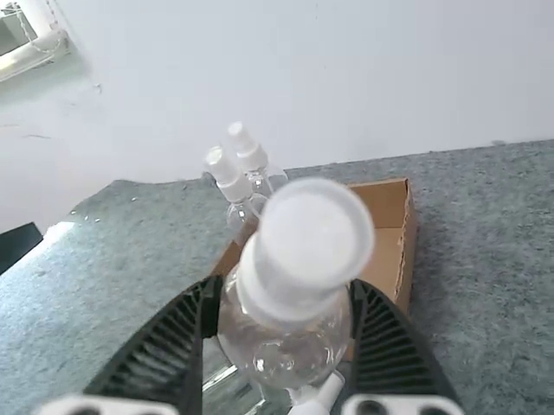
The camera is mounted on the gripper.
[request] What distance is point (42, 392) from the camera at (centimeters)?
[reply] About 35.8 cm.
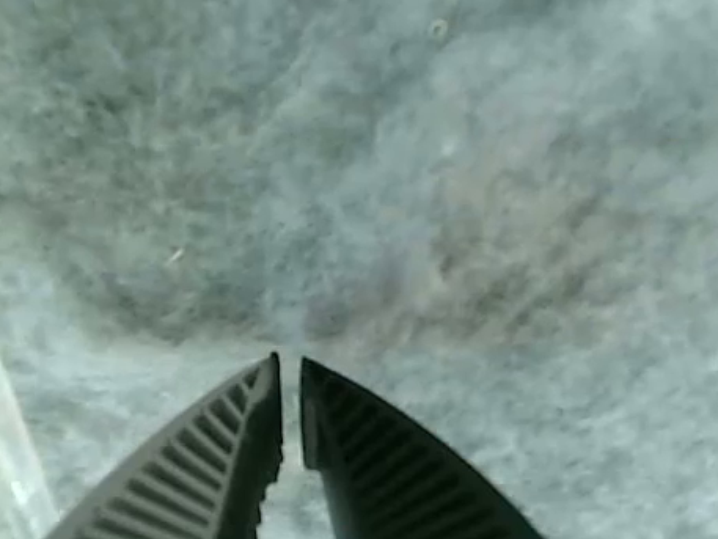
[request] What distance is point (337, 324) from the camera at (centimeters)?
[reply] About 13.6 cm.
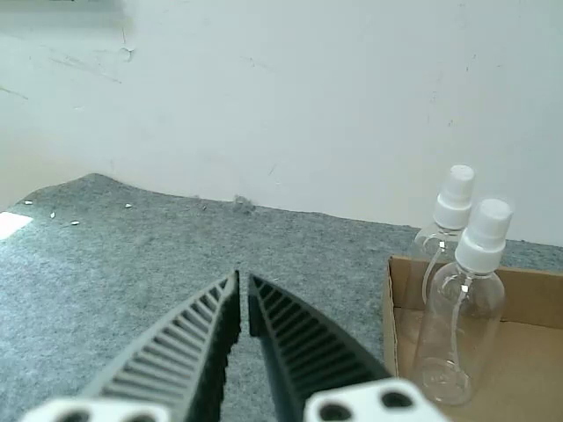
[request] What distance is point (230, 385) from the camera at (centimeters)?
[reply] About 28.5 cm.
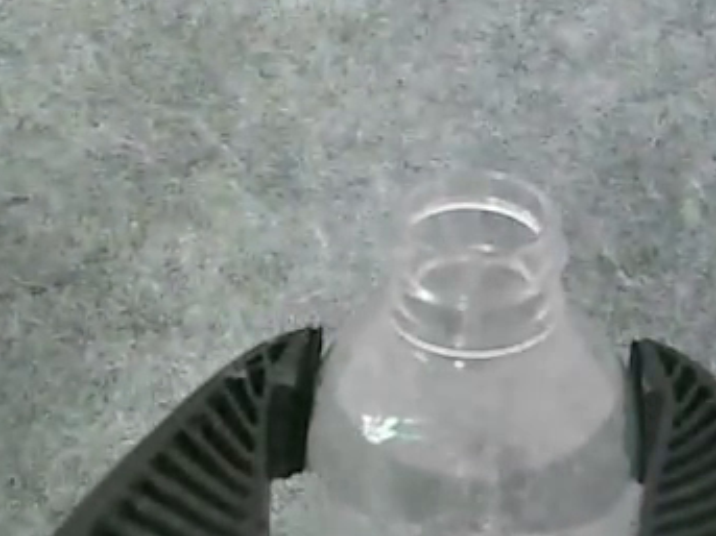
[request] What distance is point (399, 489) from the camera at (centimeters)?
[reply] About 12.3 cm.
